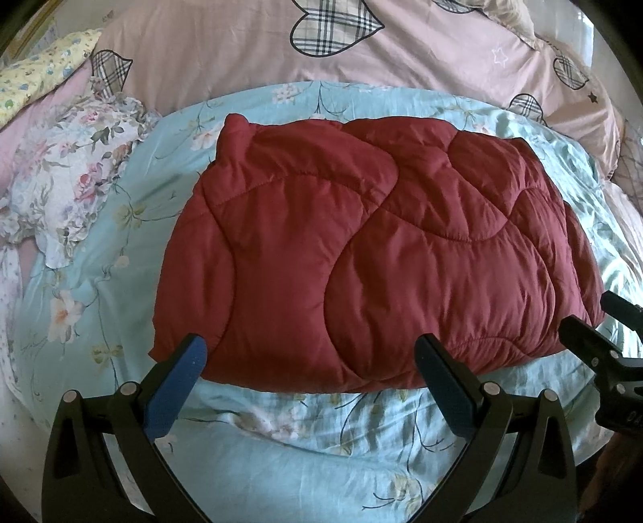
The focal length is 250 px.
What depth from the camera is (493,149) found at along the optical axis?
20.9cm

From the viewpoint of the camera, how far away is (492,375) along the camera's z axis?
0.596 feet

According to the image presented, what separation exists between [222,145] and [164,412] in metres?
0.257

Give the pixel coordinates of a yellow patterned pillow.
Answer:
(40,84)

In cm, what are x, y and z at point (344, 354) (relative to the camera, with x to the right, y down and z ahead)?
(2.1, 5.6, 14.5)

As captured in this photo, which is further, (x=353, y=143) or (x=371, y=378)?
(x=353, y=143)

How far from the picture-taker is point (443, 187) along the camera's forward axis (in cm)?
18.3

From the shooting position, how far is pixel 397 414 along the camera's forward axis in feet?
0.617

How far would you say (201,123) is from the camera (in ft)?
1.388

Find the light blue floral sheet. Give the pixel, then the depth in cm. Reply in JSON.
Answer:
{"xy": [281, 454], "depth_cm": 16.1}

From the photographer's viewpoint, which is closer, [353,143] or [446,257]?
[446,257]

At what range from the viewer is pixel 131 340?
0.728ft

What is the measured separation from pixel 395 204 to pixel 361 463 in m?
0.225

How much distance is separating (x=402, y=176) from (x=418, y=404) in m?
0.211

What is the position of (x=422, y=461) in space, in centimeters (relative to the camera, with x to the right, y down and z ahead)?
(10.6, 18.8, 16.2)

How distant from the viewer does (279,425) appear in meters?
0.188

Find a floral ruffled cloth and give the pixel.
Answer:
(72, 177)

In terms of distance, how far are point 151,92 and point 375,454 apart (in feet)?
2.550

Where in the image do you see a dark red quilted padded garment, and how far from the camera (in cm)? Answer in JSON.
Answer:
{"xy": [361, 257], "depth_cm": 16.4}

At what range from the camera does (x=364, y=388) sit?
0.531 feet

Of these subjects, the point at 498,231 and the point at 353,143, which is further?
the point at 353,143
